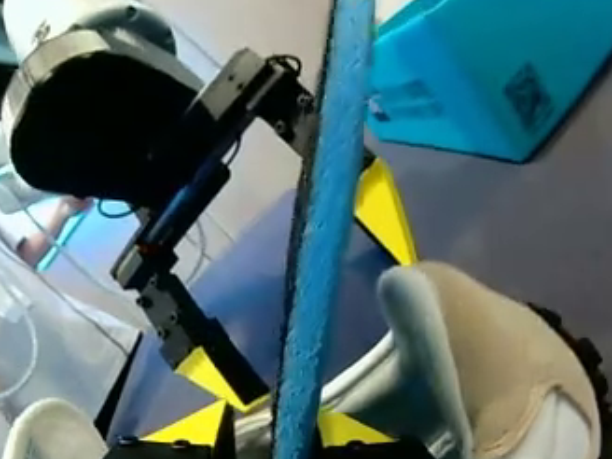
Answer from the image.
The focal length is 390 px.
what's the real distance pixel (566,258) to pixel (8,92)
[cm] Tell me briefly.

About 28.6 centimeters.

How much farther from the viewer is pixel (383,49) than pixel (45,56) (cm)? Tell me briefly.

23.3 centimeters, approximately.

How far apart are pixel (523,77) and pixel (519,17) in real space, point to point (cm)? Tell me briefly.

roughly 5.2 centimeters

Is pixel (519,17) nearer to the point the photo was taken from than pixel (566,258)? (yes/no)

No

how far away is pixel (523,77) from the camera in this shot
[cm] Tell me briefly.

Looks like 26.5 centimeters.

